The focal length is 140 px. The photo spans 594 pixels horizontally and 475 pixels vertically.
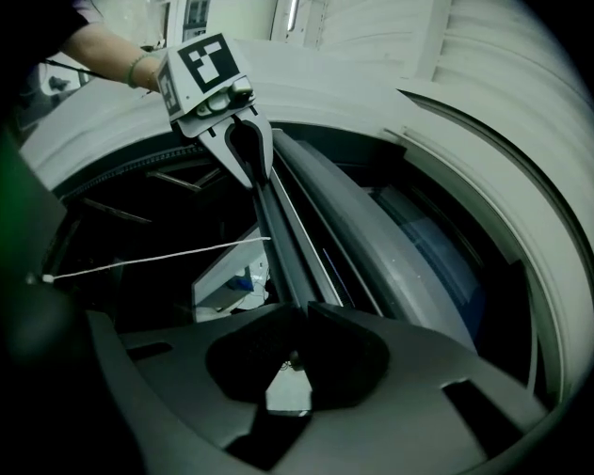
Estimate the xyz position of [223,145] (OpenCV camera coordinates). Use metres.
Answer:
(-0.087, -0.109, 0.139)

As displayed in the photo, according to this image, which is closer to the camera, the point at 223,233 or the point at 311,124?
the point at 311,124

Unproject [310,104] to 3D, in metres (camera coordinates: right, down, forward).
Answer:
(0.040, -0.418, 0.346)

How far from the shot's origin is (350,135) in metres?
0.448

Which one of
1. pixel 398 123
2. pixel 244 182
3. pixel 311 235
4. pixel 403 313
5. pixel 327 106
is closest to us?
pixel 403 313

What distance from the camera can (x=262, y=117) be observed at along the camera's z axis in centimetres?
15.6

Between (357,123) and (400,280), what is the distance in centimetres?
60.0

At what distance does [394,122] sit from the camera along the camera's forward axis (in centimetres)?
45.7

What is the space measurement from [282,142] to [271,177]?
0.361 feet

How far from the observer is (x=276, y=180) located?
184 mm

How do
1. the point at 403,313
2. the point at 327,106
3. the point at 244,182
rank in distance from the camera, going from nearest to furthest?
the point at 403,313 → the point at 244,182 → the point at 327,106

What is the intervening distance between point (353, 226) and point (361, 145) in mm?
558

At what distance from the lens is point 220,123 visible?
127 mm

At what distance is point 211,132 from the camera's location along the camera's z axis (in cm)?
12.7

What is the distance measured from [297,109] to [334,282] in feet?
1.623

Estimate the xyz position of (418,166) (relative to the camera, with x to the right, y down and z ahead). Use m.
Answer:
(0.612, -0.358, 0.535)

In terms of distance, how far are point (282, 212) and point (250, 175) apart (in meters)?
0.076

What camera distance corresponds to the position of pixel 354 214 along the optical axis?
140mm

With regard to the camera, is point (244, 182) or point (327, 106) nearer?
point (244, 182)

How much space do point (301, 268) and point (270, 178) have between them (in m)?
0.135

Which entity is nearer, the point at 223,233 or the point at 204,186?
the point at 204,186

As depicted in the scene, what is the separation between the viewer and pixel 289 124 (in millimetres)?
358

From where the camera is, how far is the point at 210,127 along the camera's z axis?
4.77 inches
